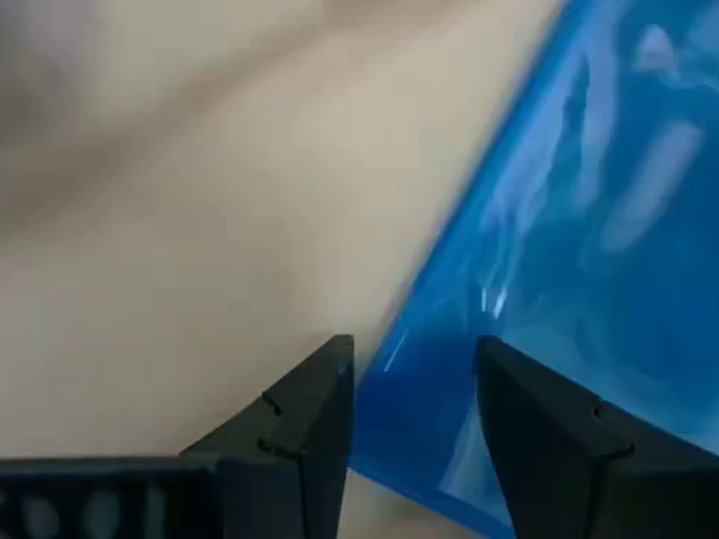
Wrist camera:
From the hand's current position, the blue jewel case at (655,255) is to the right.
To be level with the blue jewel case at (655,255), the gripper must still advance 1.2 in.
